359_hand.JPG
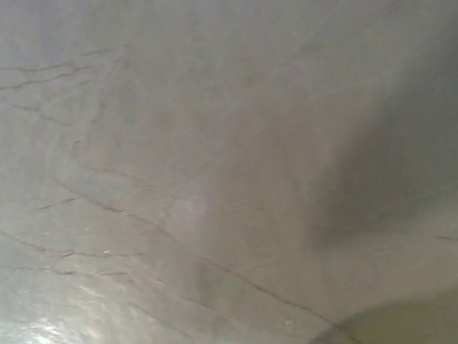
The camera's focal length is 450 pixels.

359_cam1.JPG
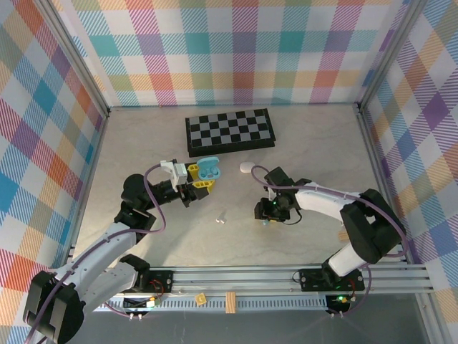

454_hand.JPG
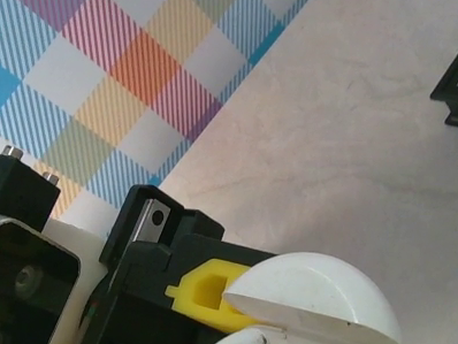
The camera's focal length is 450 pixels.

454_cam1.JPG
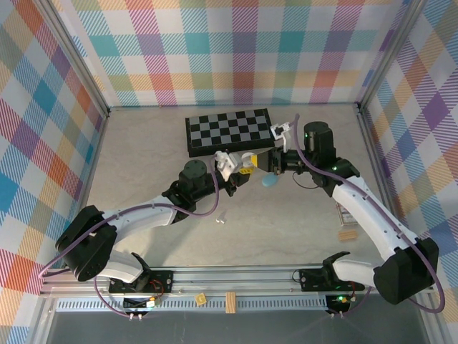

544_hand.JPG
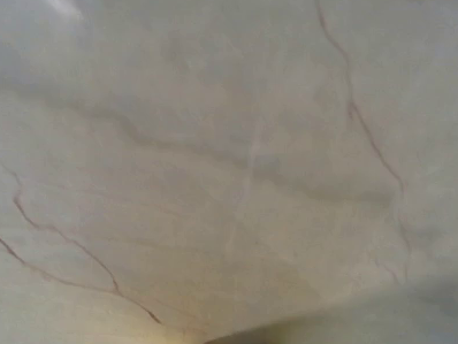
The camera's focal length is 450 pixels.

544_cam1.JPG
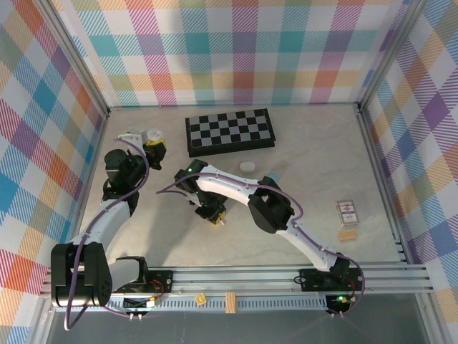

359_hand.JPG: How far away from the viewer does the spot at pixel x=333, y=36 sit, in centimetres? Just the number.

7.0

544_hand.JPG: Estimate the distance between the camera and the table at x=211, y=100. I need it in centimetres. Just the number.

5.2

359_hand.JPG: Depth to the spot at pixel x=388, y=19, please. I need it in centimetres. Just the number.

6.6

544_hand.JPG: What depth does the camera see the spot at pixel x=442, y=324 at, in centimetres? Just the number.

8.1

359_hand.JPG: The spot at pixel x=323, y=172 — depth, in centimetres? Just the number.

7.7

